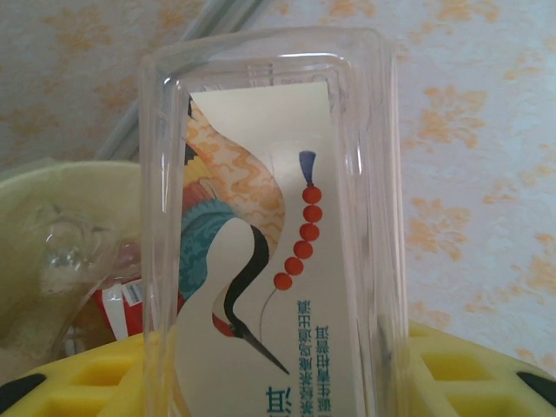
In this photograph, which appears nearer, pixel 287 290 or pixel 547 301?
pixel 287 290

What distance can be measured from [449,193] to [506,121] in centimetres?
6.7

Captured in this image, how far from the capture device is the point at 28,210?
0.192 meters

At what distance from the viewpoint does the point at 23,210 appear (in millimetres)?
188

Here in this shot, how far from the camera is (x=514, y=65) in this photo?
0.253m

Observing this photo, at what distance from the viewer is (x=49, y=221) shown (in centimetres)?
21.3

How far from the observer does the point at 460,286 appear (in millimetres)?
287

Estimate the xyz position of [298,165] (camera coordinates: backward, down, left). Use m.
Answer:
(-0.079, -0.010, -0.006)

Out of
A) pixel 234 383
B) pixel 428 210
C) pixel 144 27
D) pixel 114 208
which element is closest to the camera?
pixel 234 383

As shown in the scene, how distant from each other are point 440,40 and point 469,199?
0.432ft

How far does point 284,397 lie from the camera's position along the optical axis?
0.071 m

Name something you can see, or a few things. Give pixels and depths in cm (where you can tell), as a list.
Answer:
- clear plastic bottle (261, 225)
- bin (51, 187): 19.5 cm

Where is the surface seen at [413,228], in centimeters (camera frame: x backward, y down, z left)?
(-30.2, 1.7, -12.4)

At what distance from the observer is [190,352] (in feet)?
0.245

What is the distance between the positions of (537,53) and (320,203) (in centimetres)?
27.1

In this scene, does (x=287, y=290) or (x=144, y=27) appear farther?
(x=144, y=27)

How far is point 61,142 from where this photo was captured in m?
0.413

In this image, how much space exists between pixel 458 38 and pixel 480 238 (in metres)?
0.161
